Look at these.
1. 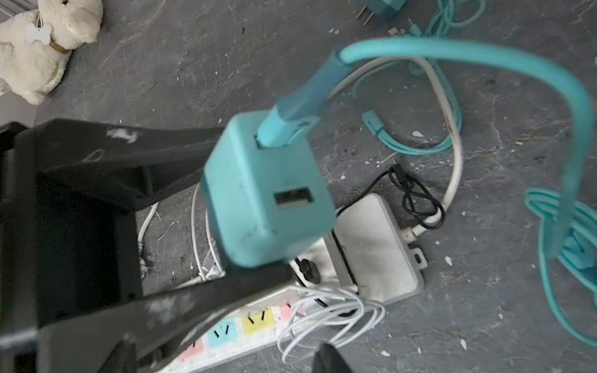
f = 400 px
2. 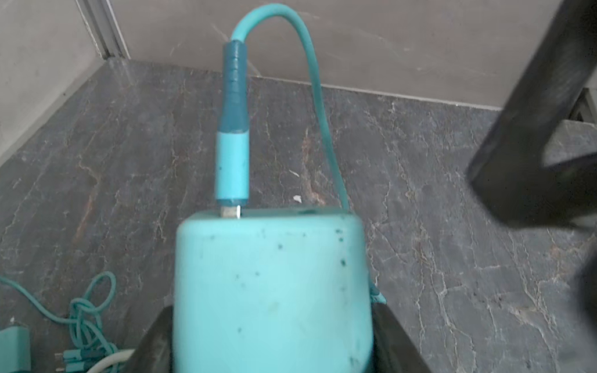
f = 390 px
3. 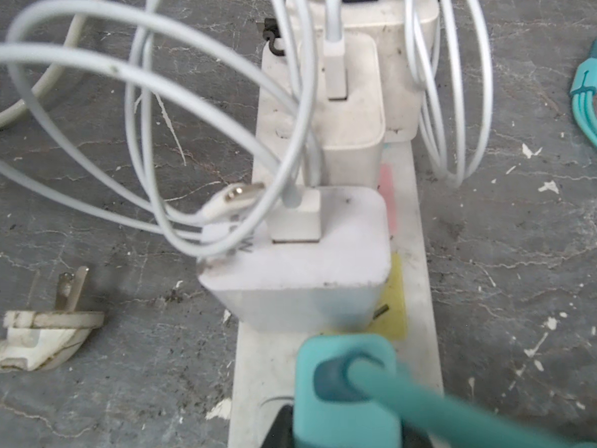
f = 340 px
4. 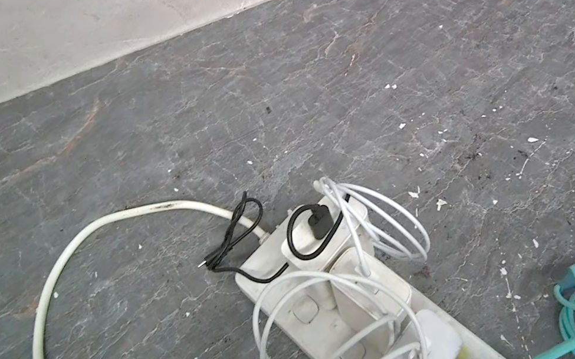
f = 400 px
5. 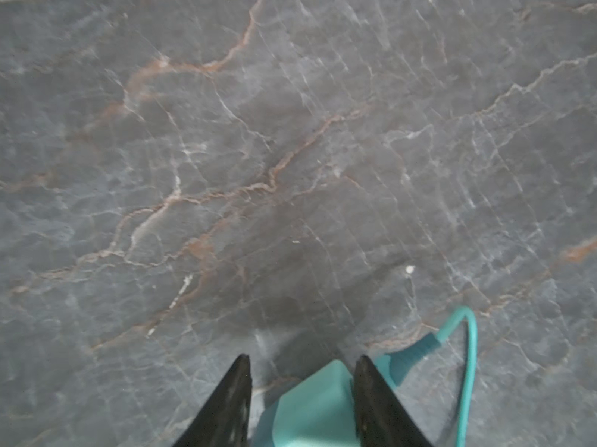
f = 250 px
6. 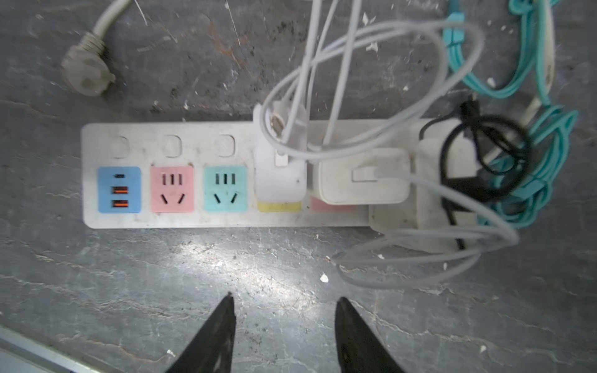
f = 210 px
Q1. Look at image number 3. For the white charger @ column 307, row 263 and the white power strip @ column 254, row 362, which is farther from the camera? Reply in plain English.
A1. Of the white charger @ column 307, row 263 and the white power strip @ column 254, row 362, the more distant from the viewpoint is the white power strip.

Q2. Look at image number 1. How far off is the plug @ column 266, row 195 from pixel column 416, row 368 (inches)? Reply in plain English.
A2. Straight-line distance, pixel column 416, row 368 to the plug @ column 266, row 195: 11.3 in.

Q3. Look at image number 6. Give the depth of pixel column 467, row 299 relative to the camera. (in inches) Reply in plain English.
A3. The depth of pixel column 467, row 299 is 7.5 in.

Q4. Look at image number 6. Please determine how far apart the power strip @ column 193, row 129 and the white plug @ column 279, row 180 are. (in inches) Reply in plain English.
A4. Straight-line distance, the power strip @ column 193, row 129 to the white plug @ column 279, row 180: 3.7 in.

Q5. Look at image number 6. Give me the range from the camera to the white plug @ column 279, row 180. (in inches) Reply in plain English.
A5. Seen from the camera, the white plug @ column 279, row 180 lies at a depth of 4.4 in.

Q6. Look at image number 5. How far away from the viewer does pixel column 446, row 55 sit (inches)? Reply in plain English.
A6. The distance from the camera to pixel column 446, row 55 comes out to 5.2 in.

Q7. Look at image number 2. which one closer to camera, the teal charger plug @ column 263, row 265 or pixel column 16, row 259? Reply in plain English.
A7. The nearer to the camera, of the teal charger plug @ column 263, row 265 and pixel column 16, row 259, is the teal charger plug @ column 263, row 265.

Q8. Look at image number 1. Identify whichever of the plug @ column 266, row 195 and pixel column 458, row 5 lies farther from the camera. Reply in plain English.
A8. Of the two, the plug @ column 266, row 195 and pixel column 458, row 5, the farther is pixel column 458, row 5.

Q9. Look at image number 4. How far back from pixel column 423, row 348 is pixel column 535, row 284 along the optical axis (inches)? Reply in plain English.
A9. Along the viewing axis, pixel column 535, row 284 lies beyond pixel column 423, row 348 by 3.9 in.

